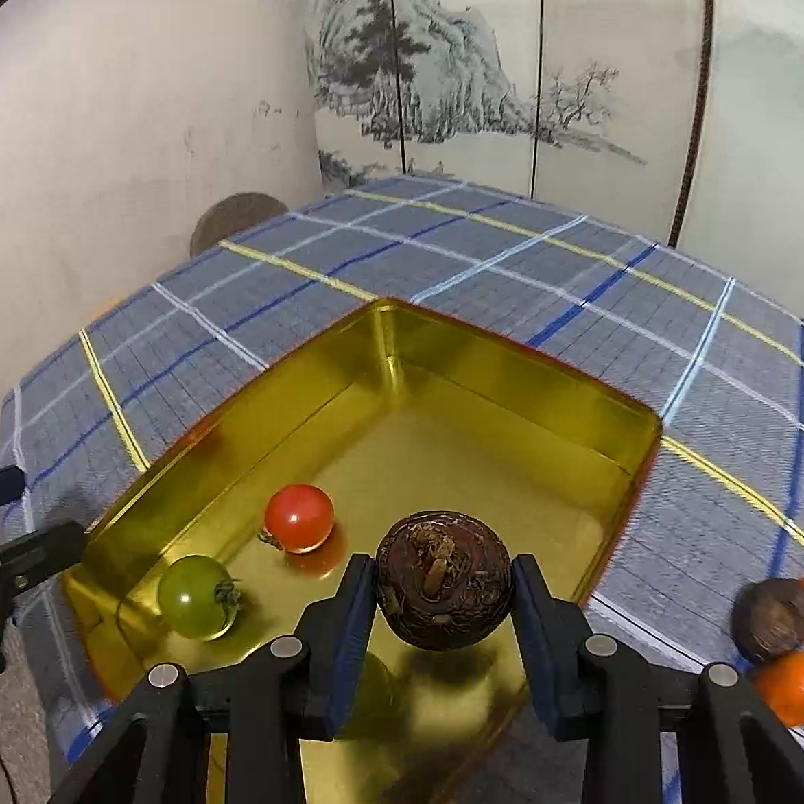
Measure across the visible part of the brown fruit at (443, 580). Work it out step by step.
True size: about 3.9 cm
Opposite edges: (442, 510), (445, 650)
Size in pixels = sqrt((445 - 442)^2 + (650 - 510)^2) = 140 px
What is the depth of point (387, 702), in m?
0.146
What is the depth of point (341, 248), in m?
0.402
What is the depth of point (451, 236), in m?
0.412
